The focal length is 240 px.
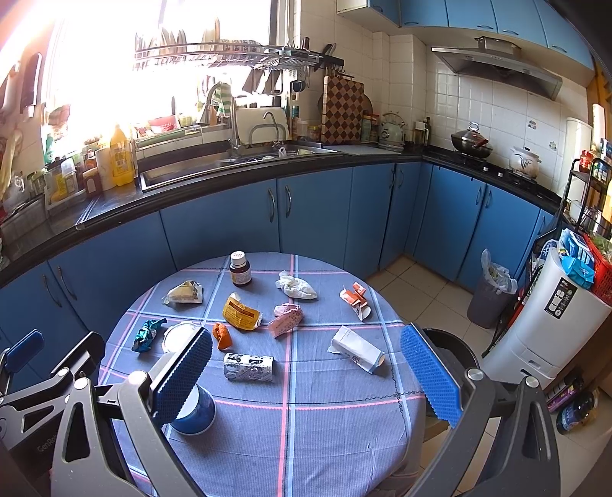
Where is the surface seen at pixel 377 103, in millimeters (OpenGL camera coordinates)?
(574, 1249, -1508)

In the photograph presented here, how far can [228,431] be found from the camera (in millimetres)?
241

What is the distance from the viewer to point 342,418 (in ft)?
0.870

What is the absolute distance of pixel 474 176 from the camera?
1.048 meters

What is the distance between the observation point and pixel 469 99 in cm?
116.5

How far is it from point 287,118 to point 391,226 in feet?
2.896

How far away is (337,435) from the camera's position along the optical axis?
0.798 feet

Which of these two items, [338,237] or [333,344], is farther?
[338,237]

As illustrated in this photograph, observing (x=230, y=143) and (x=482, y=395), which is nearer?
(x=482, y=395)

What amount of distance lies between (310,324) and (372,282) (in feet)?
3.694

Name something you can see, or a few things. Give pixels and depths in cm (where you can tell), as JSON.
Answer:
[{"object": "grey lined bin", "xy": [492, 294], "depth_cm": 97.2}, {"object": "white carton", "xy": [358, 350], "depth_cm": 33.0}, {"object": "black bin", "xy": [448, 344]}]

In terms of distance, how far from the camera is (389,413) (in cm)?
26.5

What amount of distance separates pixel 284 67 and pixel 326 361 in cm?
123.2

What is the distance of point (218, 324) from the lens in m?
0.378

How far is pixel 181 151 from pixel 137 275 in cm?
67.5

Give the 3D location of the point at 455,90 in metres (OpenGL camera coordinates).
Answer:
(1.202, 1.356, -1.212)

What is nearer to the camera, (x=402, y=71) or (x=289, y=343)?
(x=289, y=343)

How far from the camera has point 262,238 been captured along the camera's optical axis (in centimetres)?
78.6
